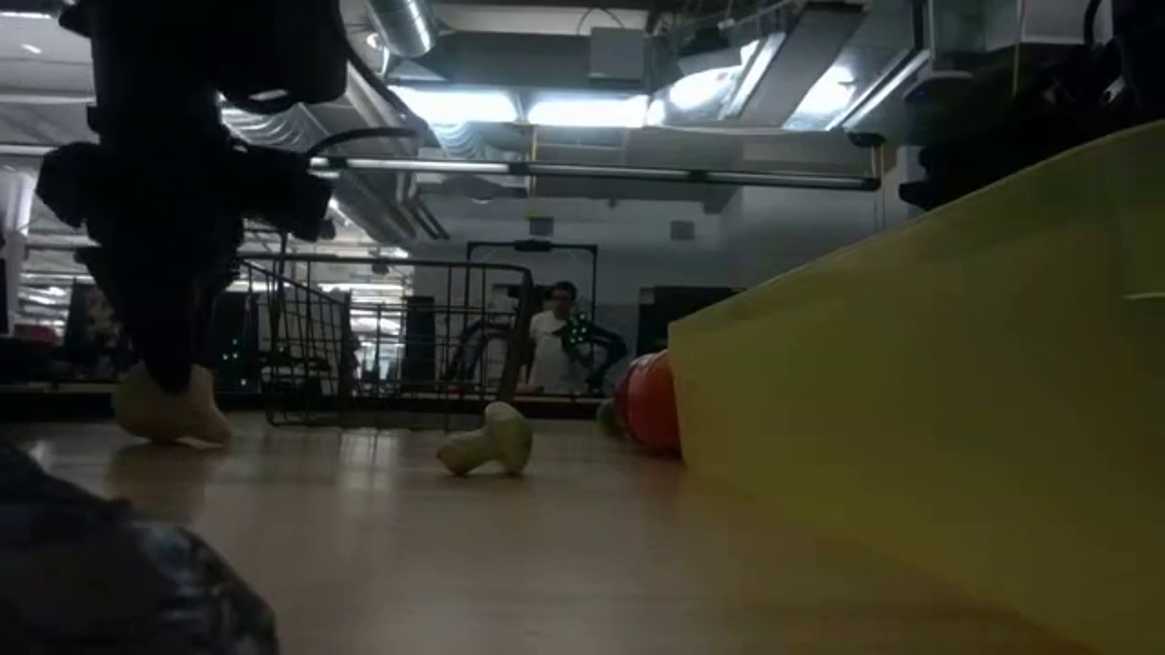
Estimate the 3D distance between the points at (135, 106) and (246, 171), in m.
0.057
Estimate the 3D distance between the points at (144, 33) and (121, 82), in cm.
2.8
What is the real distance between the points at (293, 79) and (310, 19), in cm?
3.1
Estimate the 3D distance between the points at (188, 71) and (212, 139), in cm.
3.7
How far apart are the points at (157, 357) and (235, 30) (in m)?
0.166
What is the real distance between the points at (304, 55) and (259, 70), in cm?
2.7
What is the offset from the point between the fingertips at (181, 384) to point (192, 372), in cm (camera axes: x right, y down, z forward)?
-1.0, -0.5, 2.4
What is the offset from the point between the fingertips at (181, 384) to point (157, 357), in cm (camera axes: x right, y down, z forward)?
1.0, -1.7, -3.3
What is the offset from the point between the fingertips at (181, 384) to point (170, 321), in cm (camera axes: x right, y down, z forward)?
1.8, -3.5, -3.4
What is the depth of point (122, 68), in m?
0.303
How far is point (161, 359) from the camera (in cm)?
29.8
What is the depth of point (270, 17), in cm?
28.4
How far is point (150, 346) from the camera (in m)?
0.295
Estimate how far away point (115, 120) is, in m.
0.302
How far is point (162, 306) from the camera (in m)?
0.295
